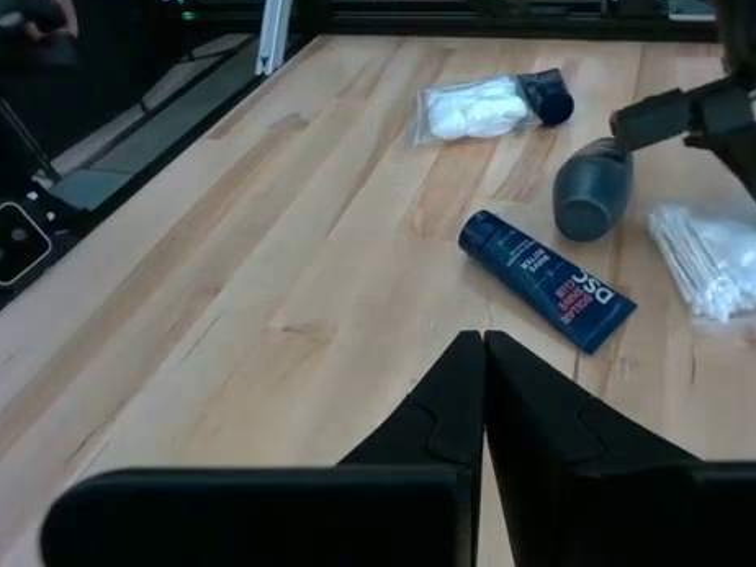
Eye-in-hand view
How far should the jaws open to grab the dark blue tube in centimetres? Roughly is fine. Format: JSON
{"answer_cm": 3}
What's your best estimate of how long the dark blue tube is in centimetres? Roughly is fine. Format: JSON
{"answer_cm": 10}
